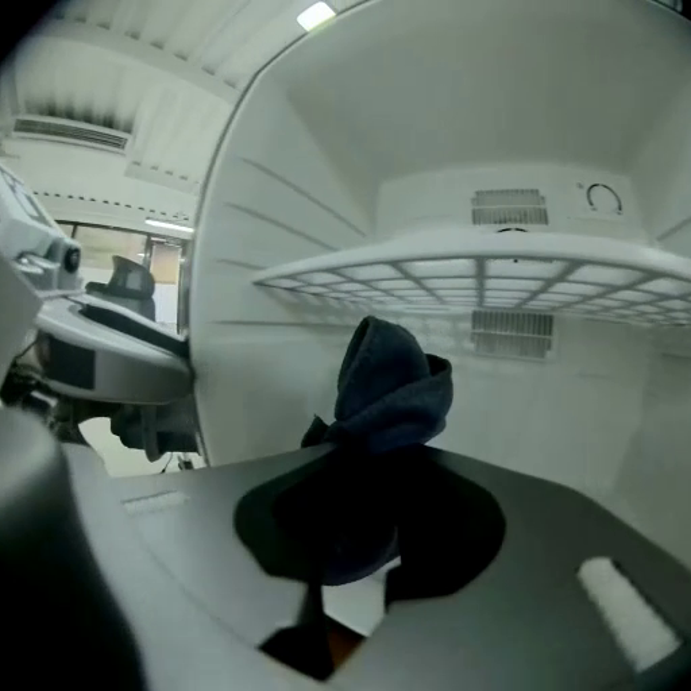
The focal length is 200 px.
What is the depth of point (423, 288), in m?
0.131
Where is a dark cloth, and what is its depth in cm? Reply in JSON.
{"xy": [392, 385], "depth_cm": 9.6}
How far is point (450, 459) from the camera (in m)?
0.077
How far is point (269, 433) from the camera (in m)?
0.148
